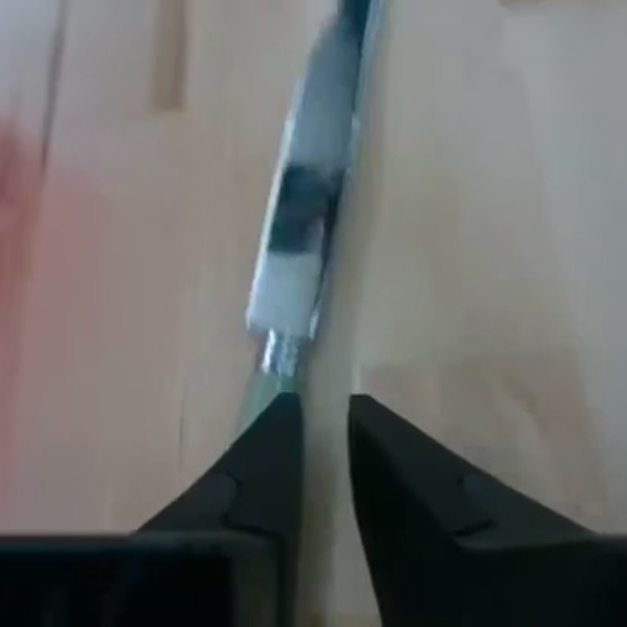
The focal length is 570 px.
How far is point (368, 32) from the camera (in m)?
0.153
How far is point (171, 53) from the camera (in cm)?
17.1
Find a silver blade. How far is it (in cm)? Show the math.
Location: (321, 131)
Edge pixels: (282, 159), (346, 173)
Apparent size = sqrt((346 - 282)^2 + (173 - 159)^2) = 66 px
True size ≈ 1.7 cm
Depth = focal length * true size / apparent size = 570 * 1.7 / 66 = 14.7 cm
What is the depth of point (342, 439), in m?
0.120
